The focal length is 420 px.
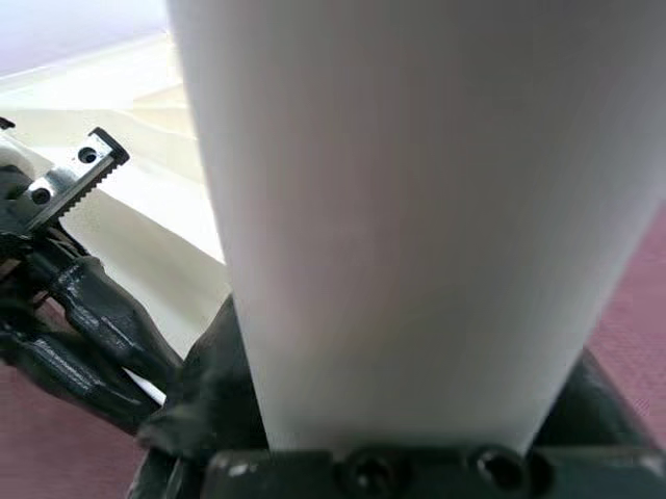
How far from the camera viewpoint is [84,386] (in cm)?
14.5

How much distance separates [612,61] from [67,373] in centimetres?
17.1

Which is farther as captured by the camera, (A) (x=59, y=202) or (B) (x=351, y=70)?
(A) (x=59, y=202)

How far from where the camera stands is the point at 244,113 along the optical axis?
5.1 cm

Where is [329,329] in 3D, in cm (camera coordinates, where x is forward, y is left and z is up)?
(6.1, 0.1, -1.2)

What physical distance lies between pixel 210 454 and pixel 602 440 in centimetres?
6.3

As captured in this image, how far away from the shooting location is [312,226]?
2.10 inches

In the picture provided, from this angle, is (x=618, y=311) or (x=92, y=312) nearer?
(x=92, y=312)

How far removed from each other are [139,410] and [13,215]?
0.264 ft

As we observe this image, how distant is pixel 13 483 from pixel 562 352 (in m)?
0.191

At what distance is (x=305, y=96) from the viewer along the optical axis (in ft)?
0.151

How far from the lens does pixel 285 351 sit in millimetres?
66

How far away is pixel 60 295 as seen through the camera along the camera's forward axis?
0.147 m

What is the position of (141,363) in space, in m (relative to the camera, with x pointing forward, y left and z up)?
(0.147, 0.068, -0.042)

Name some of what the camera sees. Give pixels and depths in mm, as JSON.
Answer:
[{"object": "leg", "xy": [416, 208], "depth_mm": 50}]

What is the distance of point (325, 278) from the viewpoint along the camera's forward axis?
0.057 metres

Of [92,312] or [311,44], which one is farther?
[92,312]

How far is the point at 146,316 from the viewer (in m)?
0.156
